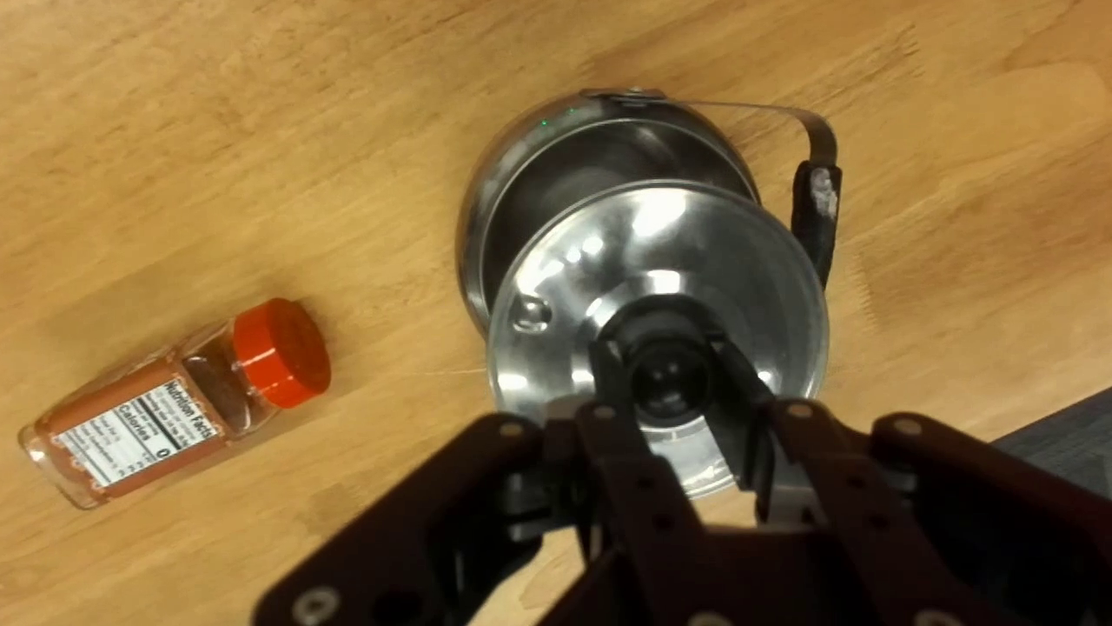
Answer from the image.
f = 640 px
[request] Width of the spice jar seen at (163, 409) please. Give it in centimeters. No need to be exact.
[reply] 4 centimeters.
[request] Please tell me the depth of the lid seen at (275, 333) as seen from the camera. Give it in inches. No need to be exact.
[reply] 10 inches.
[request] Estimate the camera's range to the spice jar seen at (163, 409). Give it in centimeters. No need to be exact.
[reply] 24 centimeters.
